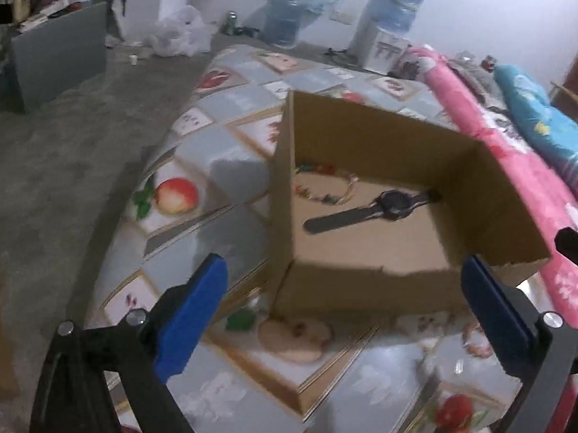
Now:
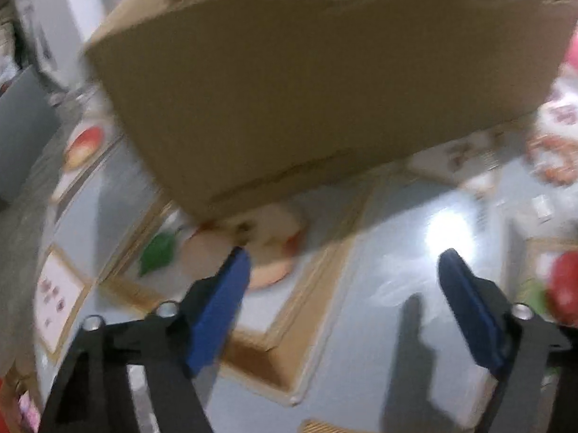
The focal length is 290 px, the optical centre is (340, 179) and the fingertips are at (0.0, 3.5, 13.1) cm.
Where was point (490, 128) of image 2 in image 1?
[450, 311]
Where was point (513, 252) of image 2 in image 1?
[430, 385]
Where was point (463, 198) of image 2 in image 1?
[416, 348]
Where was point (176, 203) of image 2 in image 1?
[260, 293]
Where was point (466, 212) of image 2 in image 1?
[414, 356]
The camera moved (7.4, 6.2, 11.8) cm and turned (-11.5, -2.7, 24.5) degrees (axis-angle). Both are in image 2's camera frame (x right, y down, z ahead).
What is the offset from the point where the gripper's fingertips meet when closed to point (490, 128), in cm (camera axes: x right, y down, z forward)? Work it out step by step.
Match in image 1: (450, 311)
Lens distortion: too large to triangulate
Estimated depth ≈ 19.4 cm
Right of the camera ≈ 11.2 cm
Down from the camera ≈ -3.8 cm
Offset = (right, down, depth) - fingertips = (11.2, -3.8, 19.4) - (0.0, 3.5, 13.1) = (11.2, -7.3, 6.3) cm
Would the fingertips close on that exact spot? no
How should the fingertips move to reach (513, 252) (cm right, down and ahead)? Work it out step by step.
Match in image 1: (430, 385)
Lens distortion: too large to triangulate
Estimated depth ≈ 13.4 cm
Right of the camera ≈ 9.4 cm
Down from the camera ≈ 4.0 cm
Offset = (right, down, depth) - fingertips = (9.4, 4.0, 13.4) - (0.0, 3.5, 13.1) = (9.4, 0.5, 0.3) cm
Would the fingertips close on that exact spot? no
